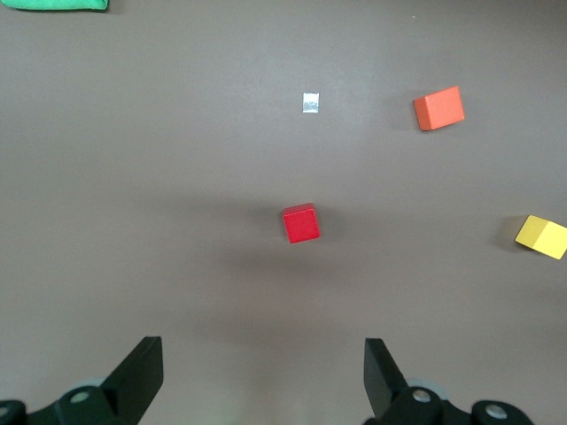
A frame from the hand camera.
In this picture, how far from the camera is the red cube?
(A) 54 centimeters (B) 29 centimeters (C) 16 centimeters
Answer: A
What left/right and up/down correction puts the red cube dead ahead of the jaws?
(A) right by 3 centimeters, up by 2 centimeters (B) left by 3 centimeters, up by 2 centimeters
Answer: A
